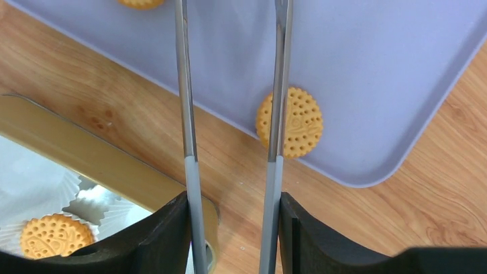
Horizontal position check: is the lilac tray at 382,53 right or left of the cookie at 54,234 in the image?
right
Left or right: in which direction does the paper liner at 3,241 need to move to be horizontally centred, with the camera kept still?
right
The lilac tray at 382,53 stays where it is. Does the cookie need to move up or down in the image to get there?
up
Within the camera frame, is the lilac tray at 382,53 situated up or down from the paper liner?
up
